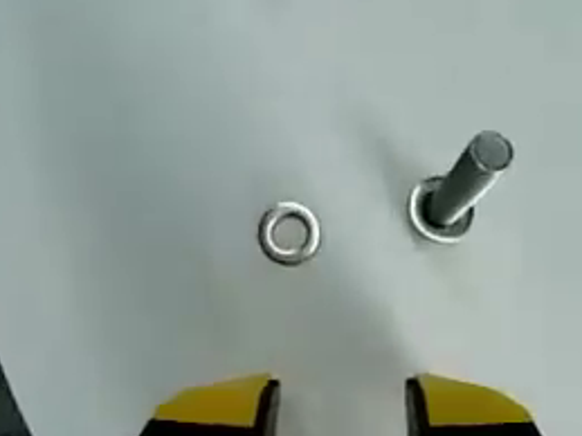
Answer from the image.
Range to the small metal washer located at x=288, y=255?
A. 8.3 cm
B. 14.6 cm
B
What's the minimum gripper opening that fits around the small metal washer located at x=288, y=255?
1.9 cm
